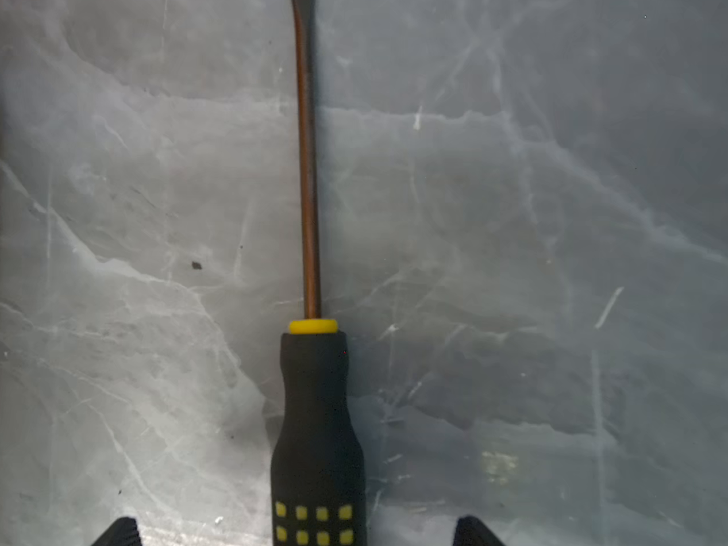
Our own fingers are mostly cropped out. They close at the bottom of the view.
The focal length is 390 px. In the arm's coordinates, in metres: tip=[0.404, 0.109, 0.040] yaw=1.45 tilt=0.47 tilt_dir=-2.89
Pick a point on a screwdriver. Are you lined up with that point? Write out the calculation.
Screwdriver: at (318, 469)
Spot straight below the gripper: (304, 533)
Gap right in the image ≈ 0.003 m
Gap up in the image ≈ 0.015 m
Image right, in the arm's axes = (cos(yaw), sin(yaw)) = (cos(1.45), sin(1.45)) = (0.121, 0.993)
Image up, in the arm's axes = (-sin(yaw), cos(yaw)) = (-0.993, 0.121)
Move = gap right · image right + gap up · image up = 0.003 · (0.121, 0.993) + 0.015 · (-0.993, 0.121) = (-0.015, 0.005) m
Goal = tip + move = (0.404, 0.109) + (-0.015, 0.005) = (0.389, 0.114) m
Length of the move = √((-0.015)² + 0.005²) = 0.016 m
Lined up (within 0.02 m)? 0.016 < 0.02, so yes
